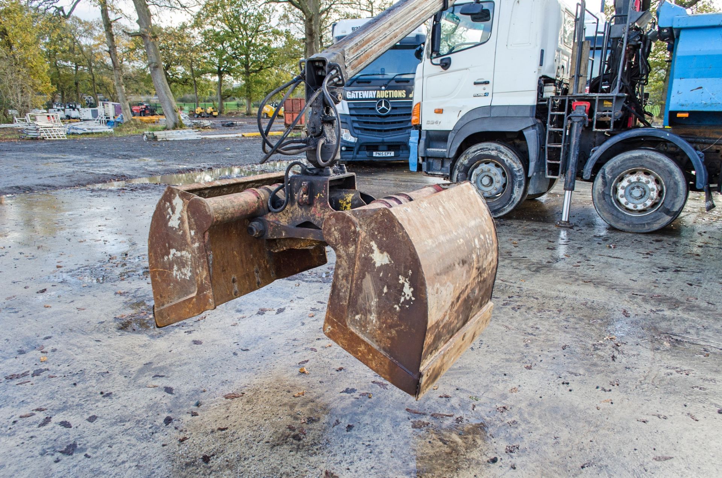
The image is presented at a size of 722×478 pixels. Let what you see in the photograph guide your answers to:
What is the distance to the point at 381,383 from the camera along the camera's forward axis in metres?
2.93

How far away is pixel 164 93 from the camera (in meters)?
23.8

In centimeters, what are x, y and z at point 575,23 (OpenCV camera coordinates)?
(282, -283, 655)

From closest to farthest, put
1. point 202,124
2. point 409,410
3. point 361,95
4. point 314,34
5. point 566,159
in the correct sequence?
point 409,410, point 566,159, point 361,95, point 314,34, point 202,124

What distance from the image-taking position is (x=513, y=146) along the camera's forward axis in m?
7.07

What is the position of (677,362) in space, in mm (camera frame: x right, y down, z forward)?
(2022, 790, 3174)

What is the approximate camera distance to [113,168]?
12.3m

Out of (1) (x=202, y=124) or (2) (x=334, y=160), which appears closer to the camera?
(2) (x=334, y=160)

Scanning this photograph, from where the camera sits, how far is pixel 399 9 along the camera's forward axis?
3.76 metres

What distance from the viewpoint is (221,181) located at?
328 cm

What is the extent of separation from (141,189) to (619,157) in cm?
809

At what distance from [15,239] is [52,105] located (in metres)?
51.1

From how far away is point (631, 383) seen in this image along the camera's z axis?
2934mm

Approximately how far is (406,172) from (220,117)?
39314 mm

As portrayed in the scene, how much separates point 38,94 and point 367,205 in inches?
1370

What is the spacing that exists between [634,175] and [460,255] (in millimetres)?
4755

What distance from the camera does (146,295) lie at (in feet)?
14.0

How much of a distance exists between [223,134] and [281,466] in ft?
79.7

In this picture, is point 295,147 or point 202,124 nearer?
point 295,147

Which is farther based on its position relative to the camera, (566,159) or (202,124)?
(202,124)

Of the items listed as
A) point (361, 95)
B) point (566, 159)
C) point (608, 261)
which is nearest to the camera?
point (608, 261)

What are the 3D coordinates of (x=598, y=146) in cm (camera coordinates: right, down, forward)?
(315, -123, 659)

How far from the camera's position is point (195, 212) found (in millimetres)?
2766
